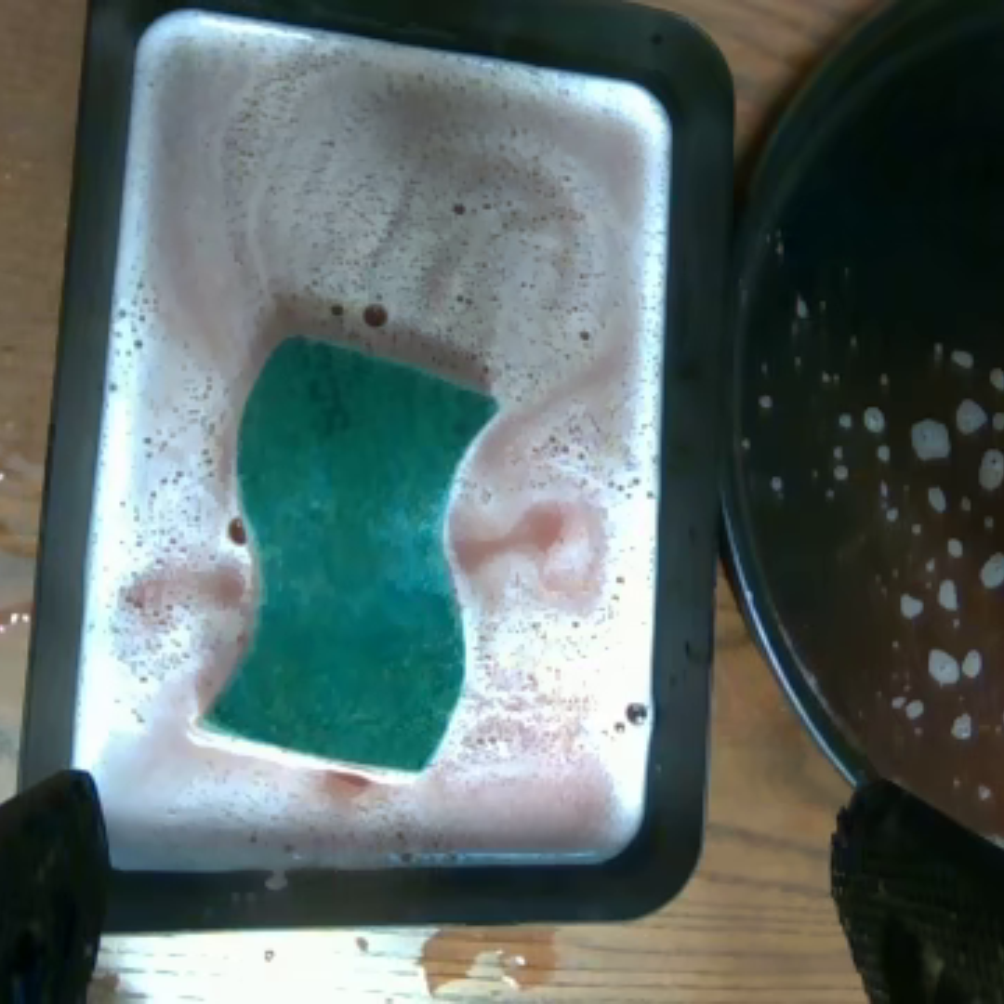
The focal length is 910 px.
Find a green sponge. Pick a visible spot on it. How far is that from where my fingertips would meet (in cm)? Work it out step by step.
Where the fingertips would meet: pixel (465, 823), depth ≈ 9.5 cm
Green sponge: pixel (358, 433), depth ≈ 26.7 cm
Forward = object depth - fingertip depth = 26.7 - 9.5 = 17.2 cm
Right of the fingertips ≈ -3.3 cm
Down from the fingertips ≈ -5.4 cm
Straight-line distance = sqrt(forward^2 + right^2 + down^2) = sqrt(17.2^2 + (-3.3)^2 + (-5.4)^2) = 18.3 cm
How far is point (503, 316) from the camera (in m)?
0.295
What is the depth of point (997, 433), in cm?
33.4
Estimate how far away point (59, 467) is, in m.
0.264
